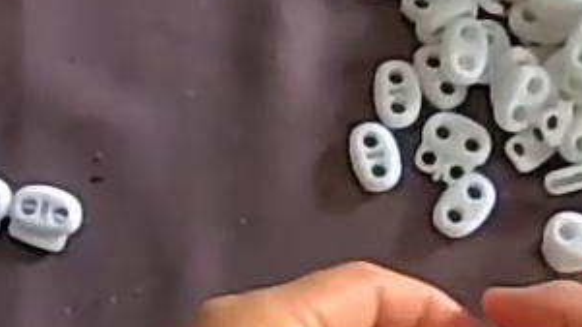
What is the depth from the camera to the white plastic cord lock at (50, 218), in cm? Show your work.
Edge pixels: (8, 217), (83, 217)
Actual span across the view ≈ 2.4 cm
Span in pixels = 83 - 8 = 75 px
Focal length ≈ 1190 px
Distance from the camera = focal length × actual span / span in pixels = 1190 × 2.4 / 75 = 38.1 cm
